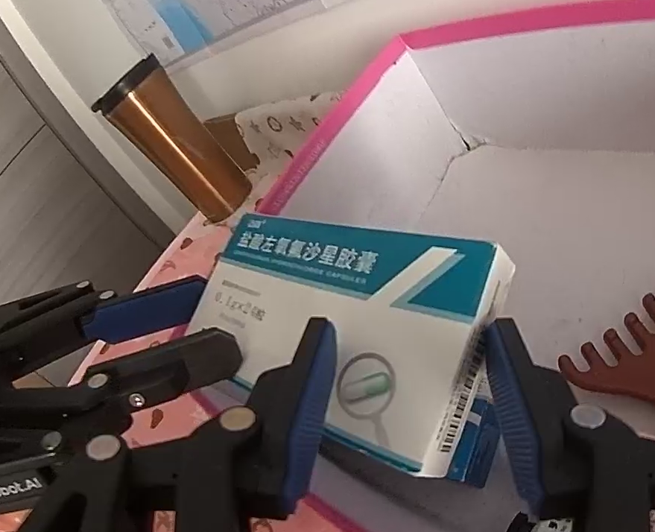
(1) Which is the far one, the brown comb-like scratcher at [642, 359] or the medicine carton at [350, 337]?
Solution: the brown comb-like scratcher
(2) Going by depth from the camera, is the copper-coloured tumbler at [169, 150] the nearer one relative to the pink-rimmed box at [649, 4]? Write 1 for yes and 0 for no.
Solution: 0
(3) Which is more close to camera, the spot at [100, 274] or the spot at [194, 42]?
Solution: the spot at [194, 42]
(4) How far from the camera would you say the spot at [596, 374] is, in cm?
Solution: approximately 16.7cm
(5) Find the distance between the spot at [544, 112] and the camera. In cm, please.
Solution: approximately 24.8cm
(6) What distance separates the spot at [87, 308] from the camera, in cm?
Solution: approximately 18.0cm
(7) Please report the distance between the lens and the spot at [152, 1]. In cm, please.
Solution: approximately 50.5cm
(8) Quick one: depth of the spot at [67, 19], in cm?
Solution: approximately 78.7cm
